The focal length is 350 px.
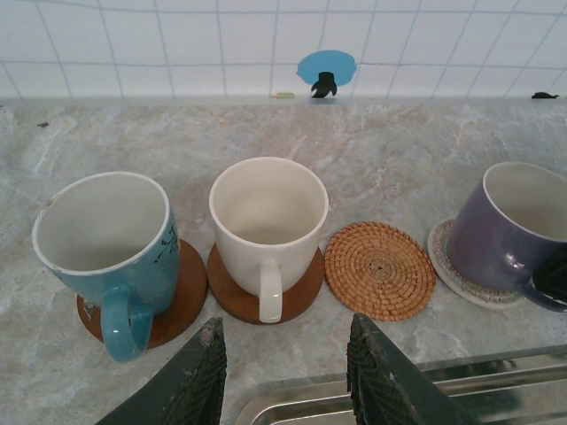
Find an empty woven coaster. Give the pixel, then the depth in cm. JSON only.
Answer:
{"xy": [379, 269], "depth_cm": 33.6}

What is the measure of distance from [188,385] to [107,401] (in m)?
0.248

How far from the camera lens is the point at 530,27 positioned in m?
0.500

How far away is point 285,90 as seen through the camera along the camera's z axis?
1.788 ft

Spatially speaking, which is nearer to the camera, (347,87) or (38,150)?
(38,150)

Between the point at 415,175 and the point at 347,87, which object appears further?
the point at 347,87

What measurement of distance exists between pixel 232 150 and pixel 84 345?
265 millimetres

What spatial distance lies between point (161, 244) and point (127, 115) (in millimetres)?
326

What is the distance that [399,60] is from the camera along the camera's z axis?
523 millimetres

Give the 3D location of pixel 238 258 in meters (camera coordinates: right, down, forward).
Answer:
(-0.029, 0.029, 0.234)

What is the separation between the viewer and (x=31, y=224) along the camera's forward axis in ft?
1.147

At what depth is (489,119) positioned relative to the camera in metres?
0.515

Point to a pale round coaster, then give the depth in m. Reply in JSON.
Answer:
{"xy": [446, 263], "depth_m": 0.339}

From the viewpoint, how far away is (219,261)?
0.322 m

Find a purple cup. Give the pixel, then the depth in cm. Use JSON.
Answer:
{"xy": [514, 232], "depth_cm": 25.8}

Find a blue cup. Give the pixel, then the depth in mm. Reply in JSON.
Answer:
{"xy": [111, 243], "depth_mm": 275}

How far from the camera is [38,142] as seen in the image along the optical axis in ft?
1.401

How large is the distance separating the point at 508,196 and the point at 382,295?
14.6 centimetres

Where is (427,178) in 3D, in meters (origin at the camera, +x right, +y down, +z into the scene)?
(0.178, -0.044, 0.425)

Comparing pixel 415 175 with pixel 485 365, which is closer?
pixel 485 365

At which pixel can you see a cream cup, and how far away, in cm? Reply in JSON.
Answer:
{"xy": [268, 221], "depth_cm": 30.1}

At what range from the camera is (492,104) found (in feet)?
1.774
